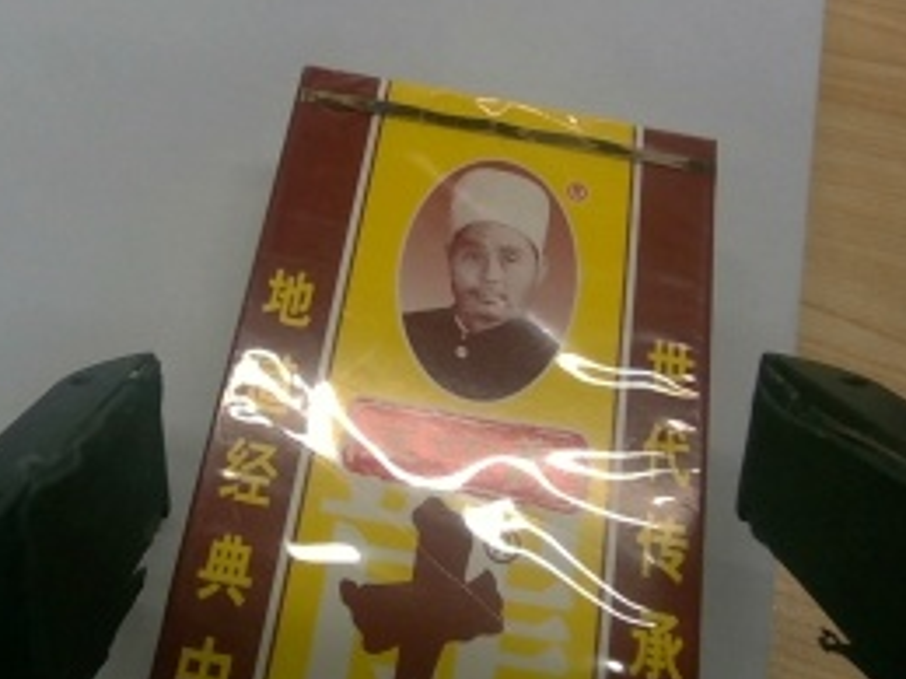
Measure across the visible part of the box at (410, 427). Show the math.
Actual size ~ 5.8 cm
Edges: (213, 420), (703, 439)
Apparent size = sqrt((703 - 213)**2 + (439 - 420)**2) = 490 px
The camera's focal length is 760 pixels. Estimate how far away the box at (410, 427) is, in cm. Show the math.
Distance = focal length * actual size / apparent size = 760 * 5.8 / 490 = 9.0 cm
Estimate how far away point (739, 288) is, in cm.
12.8
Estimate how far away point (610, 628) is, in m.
0.084
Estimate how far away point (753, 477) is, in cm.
8.6
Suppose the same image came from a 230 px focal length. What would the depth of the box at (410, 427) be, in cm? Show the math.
Distance = focal length * actual size / apparent size = 230 * 5.8 / 490 = 2.7 cm
